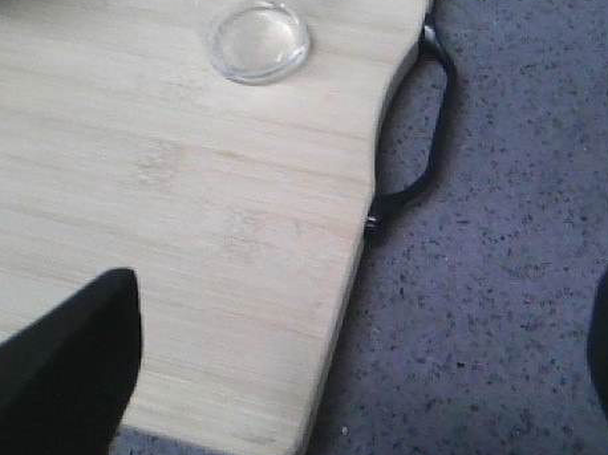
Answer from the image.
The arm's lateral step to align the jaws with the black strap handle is 0.4 cm to the right.
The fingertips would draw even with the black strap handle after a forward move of 12.0 cm.
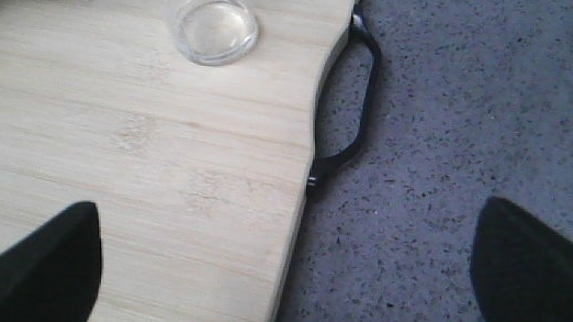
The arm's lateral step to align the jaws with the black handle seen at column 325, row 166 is 1.4 cm to the right.
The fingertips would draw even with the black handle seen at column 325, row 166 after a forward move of 11.3 cm.
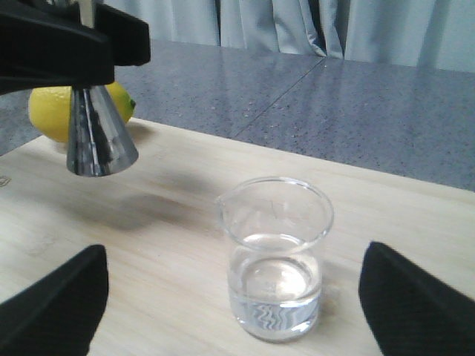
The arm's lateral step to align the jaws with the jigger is 7.8 cm to the left.
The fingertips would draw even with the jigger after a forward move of 10.1 cm.
